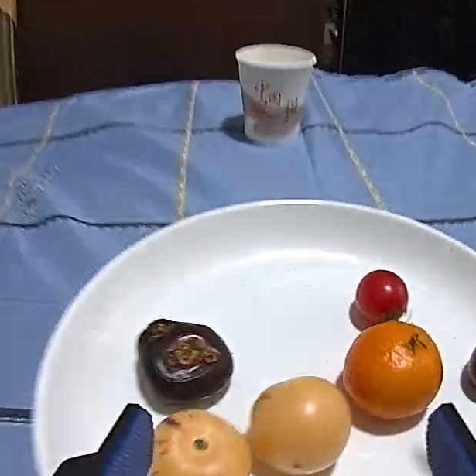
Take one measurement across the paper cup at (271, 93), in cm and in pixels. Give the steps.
True span ≈ 5.7 cm
Edges: (241, 93), (305, 93)
Apparent span = 305 − 241 = 64 px
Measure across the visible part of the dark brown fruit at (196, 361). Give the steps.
True span ≈ 4.3 cm
Edges: (139, 361), (232, 361)
Apparent span = 232 − 139 = 93 px
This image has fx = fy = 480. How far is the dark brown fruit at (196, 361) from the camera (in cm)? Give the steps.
Depth = focal length × true span ÷ apparent span = 480 × 4.3 ÷ 93 = 22.2 cm
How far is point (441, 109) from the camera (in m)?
0.53
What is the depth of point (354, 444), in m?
0.21
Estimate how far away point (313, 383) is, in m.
0.18
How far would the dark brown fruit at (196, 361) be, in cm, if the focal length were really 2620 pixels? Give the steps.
Depth = focal length × true span ÷ apparent span = 2620 × 4.3 ÷ 93 = 121.1 cm
